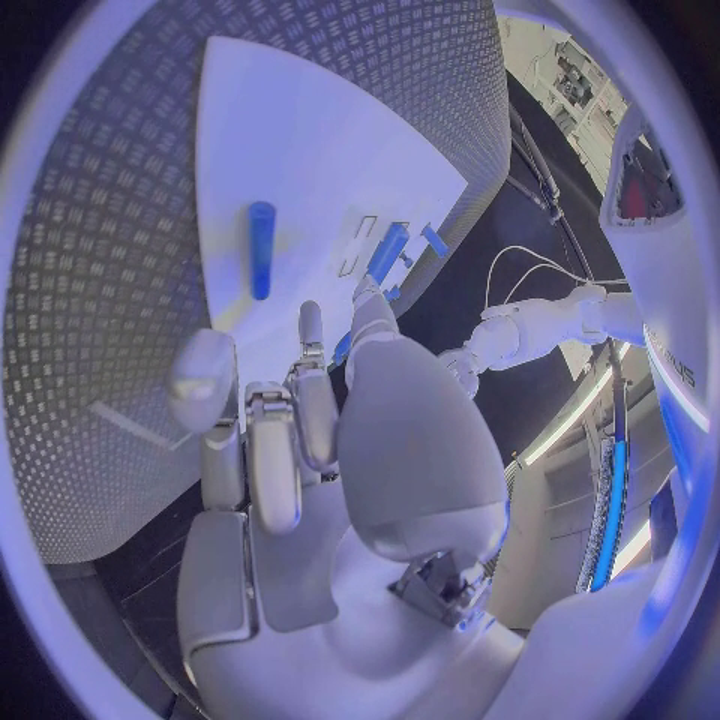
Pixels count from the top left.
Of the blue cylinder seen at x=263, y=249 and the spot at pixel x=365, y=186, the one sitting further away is the spot at pixel x=365, y=186.
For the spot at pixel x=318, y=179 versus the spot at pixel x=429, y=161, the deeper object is the spot at pixel x=429, y=161.
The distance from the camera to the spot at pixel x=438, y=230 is thirty-four centimetres.
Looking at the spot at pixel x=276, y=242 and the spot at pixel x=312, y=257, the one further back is the spot at pixel x=312, y=257.
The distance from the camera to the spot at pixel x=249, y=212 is eight centimetres.
